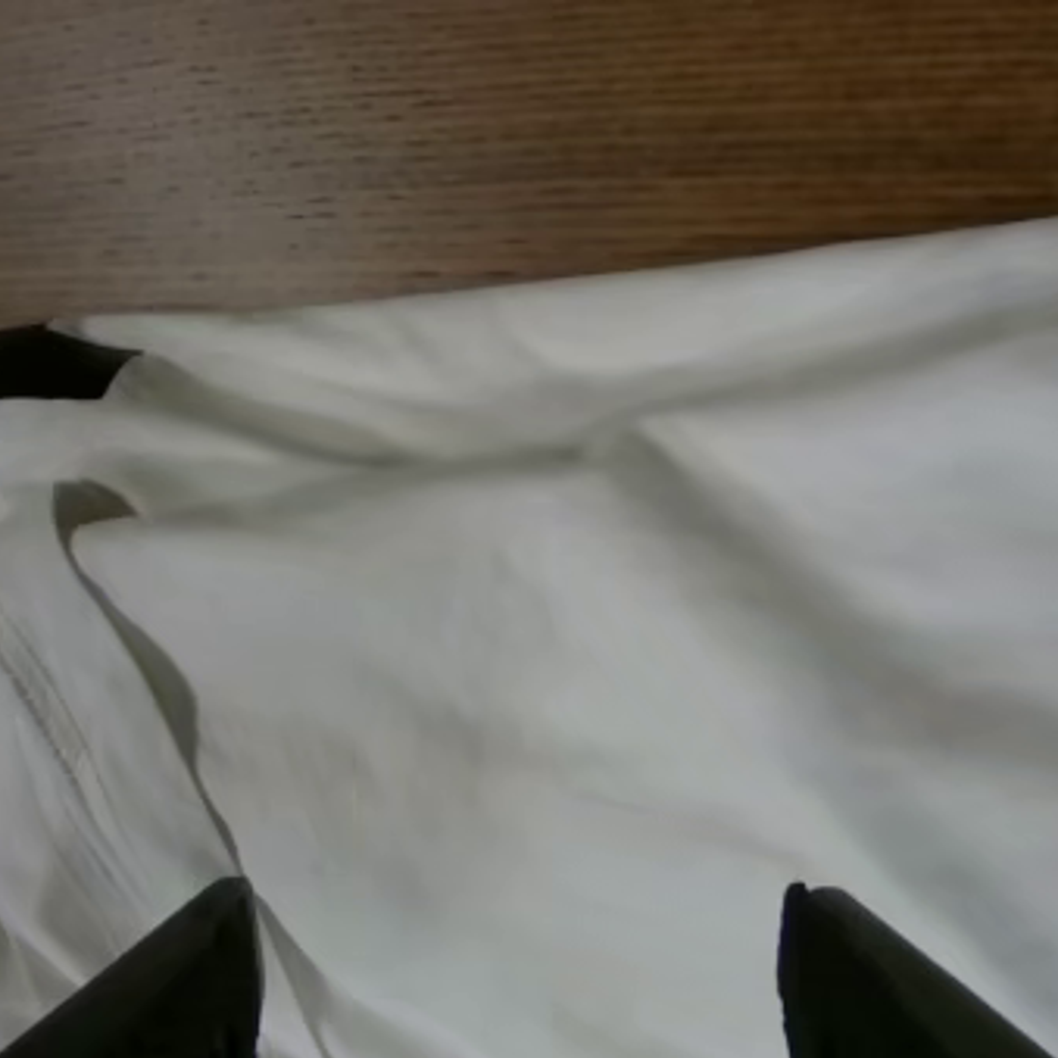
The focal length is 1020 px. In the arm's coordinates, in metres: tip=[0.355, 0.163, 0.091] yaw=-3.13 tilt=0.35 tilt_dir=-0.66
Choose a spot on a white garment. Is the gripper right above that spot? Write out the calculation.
White garment: at (535, 613)
Where the gripper would land: (691, 645)
Error right in the image ≈ -0.030 m
Error up in the image ≈ 0.003 m
Image right, in the arm's axes = (cos(yaw), sin(yaw)) = (cos(-3.13), sin(-3.13)) = (-1.000, -0.012)
Image up, in the arm's axes = (-sin(yaw), cos(yaw)) = (0.012, -1.000)
Move = error right × image right + error up × image up = -0.030 × (-1.000, -0.012) + 0.003 × (0.012, -1.000) = (0.030, -0.003) m
New position = tip + move = (0.355, 0.163) + (0.030, -0.003) = (0.385, 0.160) m
Length of the move = √(0.030² + (-0.003)²) = 0.030 m
Lined up (within 0.02 m)? 0.030 ≥ 0.02, so no
